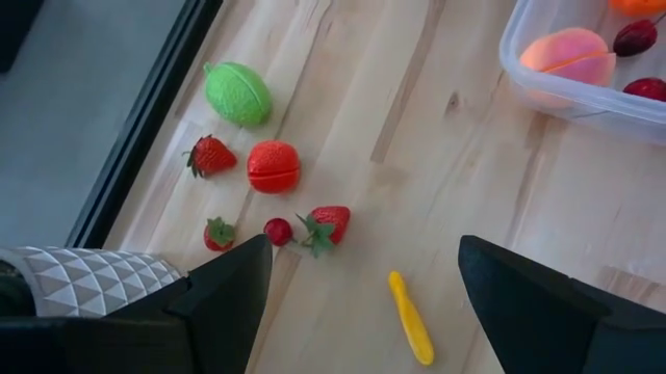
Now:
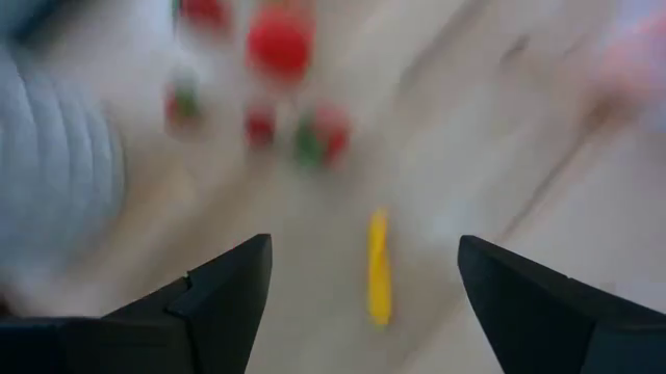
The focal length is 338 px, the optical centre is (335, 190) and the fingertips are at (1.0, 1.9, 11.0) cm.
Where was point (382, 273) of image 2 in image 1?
[414, 321]
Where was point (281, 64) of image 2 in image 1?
[278, 183]
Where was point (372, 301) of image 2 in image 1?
[414, 348]
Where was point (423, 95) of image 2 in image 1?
[394, 166]
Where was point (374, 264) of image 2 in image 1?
[404, 315]
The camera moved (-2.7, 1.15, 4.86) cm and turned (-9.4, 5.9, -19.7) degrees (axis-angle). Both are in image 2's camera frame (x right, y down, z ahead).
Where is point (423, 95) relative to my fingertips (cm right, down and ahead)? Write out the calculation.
Match in image 1: (394, 166)
Lens distortion: small
Without the rotation = (394, 166) rotated by (9.4, -5.9, 19.7) degrees = (374, 127)
Parallax in x = 374 - 423 = -49 px
Pixels from centre = 374 - 335 = 39 px
Depth = (focal length · move right - pixels from centre · move ahead) / parallax = (338 · (-2.7) - 39 · 4.86) / (-49) = (-912.6 - 189.54) / (-49) = -1102.14 / (-49) = 22.5 cm
Right of the camera = (x - centre x) · depth / focal length = (423 - 335) · 22.5 / 338 = 5.9 cm
Down from the camera = (y - centre y) · depth / focal length = (95 - 190) · 22.5 / 338 = -6.3 cm
From the fingertips = (right, down, depth) - fingertips = (5.9, -6.3, 22.5) - (1.0, 1.9, 11.0) = (4.9, -8.2, 11.5) cm
If I closed now, would that point be between the fingertips? no
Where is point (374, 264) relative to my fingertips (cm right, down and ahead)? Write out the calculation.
Match in image 1: (404, 315)
Lens distortion: small
Without the rotation = (404, 315) rotated by (9.4, -5.9, 19.7) degrees = (332, 264)
Parallax in x = 332 - 374 = -42 px
Pixels from centre = 332 - 335 = -3 px
Depth = (focal length · move right - pixels from centre · move ahead) / parallax = (338 · (-2.7) - (-3) · 4.86) / (-42) = (-912.6 - (-14.58)) / (-42) = -898.02 / (-42) = 21.4 cm
Right of the camera = (x - centre x) · depth / focal length = (374 - 335) · 21.4 / 338 = 2.5 cm
Down from the camera = (y - centre y) · depth / focal length = (264 - 190) · 21.4 / 338 = 4.7 cm
From the fingertips = (right, down, depth) - fingertips = (2.5, 4.7, 21.4) - (1.0, 1.9, 11.0) = (1.5, 2.8, 10.4) cm
If I closed now, would that point be between the fingertips? no
